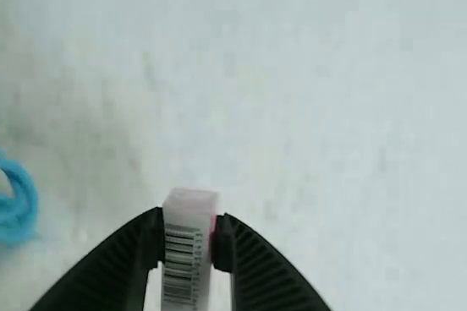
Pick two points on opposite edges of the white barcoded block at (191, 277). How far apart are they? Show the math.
Physical size ≈ 1.7 cm
Endpoints: (162, 275), (210, 279)
Apparent size = √((210 - 162)² + (279 - 275)²) = 48 px
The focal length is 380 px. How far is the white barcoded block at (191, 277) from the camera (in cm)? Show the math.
Distance = focal length × physical size / apparent size = 380 × 1.7 / 48 = 13.5 cm
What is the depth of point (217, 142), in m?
0.223
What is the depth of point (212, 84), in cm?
22.3
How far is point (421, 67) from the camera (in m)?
0.227
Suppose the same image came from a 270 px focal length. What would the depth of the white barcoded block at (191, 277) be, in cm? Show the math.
Distance = focal length × physical size / apparent size = 270 × 1.7 / 48 = 9.6 cm
